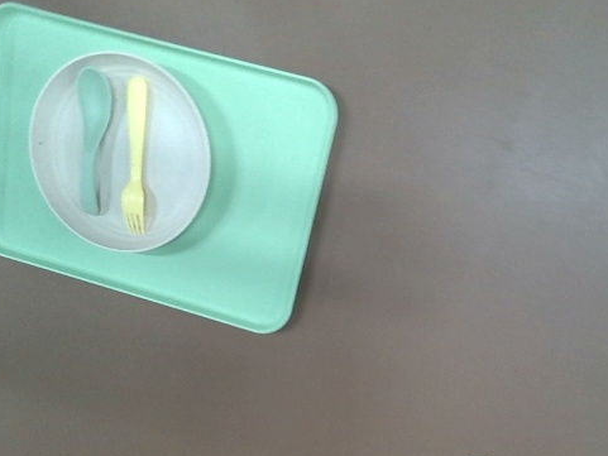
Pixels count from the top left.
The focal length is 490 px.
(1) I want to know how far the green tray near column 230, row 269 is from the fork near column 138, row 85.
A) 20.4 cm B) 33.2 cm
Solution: A
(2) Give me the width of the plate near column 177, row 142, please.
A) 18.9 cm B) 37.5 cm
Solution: A
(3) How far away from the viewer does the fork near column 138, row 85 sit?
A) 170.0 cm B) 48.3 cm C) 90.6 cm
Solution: B
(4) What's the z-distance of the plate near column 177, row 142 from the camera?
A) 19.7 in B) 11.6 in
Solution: A
